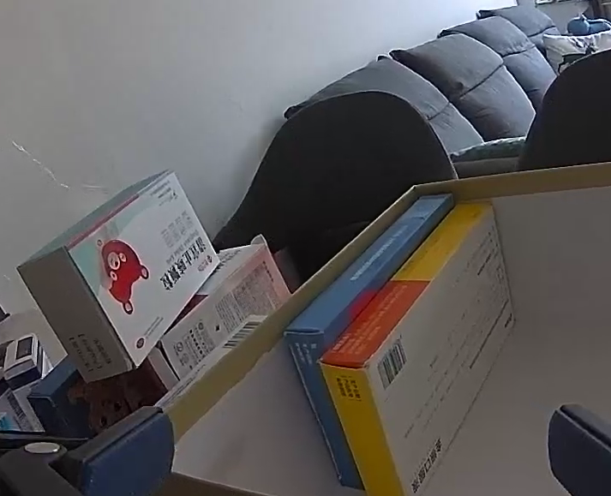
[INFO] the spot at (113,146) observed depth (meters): 1.097
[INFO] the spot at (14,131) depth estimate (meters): 0.923
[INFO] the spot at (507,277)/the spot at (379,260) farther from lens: spot at (507,277)
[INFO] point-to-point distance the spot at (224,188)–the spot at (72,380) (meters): 1.000
